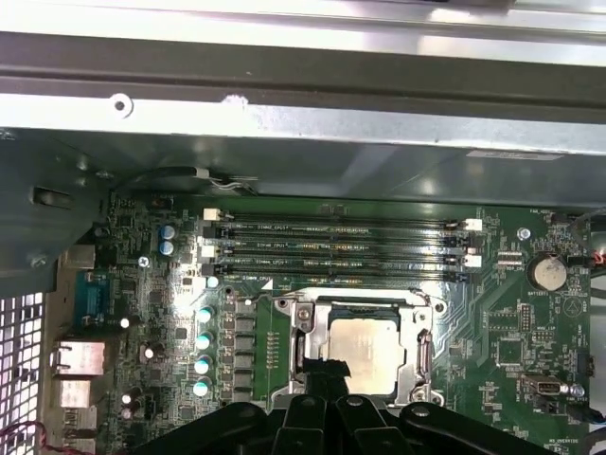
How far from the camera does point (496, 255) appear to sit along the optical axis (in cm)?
23.0

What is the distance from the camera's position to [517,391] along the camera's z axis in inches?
8.95

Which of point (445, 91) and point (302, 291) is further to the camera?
point (302, 291)

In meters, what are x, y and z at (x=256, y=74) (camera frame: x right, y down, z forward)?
(-0.009, -0.032, 0.075)

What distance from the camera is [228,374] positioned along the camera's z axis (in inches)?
8.69

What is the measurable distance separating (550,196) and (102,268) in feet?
0.826

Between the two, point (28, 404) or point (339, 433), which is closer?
point (339, 433)

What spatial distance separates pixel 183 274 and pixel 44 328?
73mm

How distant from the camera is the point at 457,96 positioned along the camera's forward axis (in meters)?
0.077

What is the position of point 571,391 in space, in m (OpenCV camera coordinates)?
(0.166, 0.097, 0.228)

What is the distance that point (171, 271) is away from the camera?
0.730 ft

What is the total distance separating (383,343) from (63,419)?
18.0cm

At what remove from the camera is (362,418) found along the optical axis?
0.105 metres

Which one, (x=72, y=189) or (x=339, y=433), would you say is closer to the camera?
(x=339, y=433)

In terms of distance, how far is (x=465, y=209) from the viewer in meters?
0.229

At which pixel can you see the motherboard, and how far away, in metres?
[491,312], 0.229 metres

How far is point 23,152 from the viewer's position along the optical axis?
4.79 inches

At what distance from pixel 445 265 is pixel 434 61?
6.64 inches
